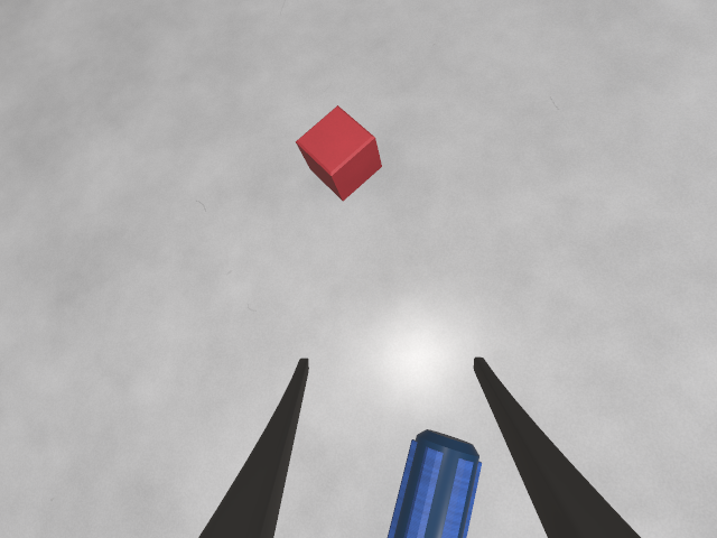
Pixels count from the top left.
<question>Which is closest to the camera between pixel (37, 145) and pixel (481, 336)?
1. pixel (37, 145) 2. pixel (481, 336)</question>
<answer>2</answer>
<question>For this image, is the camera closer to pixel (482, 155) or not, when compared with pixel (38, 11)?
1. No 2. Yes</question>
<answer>2</answer>
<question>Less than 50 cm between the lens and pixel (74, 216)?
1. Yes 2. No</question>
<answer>1</answer>
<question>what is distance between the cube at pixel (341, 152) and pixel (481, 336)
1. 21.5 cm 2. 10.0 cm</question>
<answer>2</answer>
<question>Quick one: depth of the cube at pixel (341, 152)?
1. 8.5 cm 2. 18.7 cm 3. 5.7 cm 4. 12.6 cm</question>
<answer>2</answer>
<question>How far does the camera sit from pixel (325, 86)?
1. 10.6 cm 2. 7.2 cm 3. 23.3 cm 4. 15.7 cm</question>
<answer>3</answer>
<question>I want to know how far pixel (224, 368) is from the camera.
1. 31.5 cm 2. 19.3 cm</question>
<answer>2</answer>
